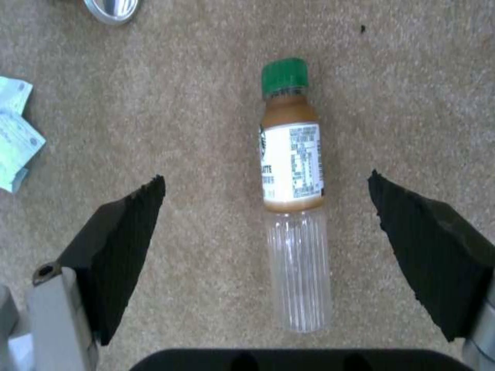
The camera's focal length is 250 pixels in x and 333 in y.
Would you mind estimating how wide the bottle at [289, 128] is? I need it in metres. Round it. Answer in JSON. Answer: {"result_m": 0.05}
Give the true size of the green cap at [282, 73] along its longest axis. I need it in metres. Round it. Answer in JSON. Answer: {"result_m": 0.04}
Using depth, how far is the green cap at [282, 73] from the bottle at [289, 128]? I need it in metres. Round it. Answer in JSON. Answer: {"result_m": 0.04}
